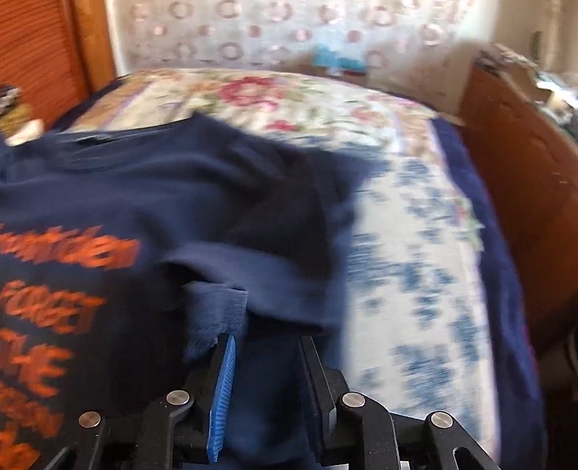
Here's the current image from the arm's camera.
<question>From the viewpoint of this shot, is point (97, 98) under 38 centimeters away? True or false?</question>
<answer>False</answer>
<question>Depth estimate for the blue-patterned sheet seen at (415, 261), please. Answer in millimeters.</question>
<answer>187 millimeters</answer>
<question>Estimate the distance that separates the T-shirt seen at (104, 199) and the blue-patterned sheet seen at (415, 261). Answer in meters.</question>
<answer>0.231 meters</answer>
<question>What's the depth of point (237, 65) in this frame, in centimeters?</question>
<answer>170.8 centimeters</answer>
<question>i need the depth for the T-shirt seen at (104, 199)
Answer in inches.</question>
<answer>7.6 inches</answer>
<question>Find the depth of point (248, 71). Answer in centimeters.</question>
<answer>114.7 centimeters</answer>
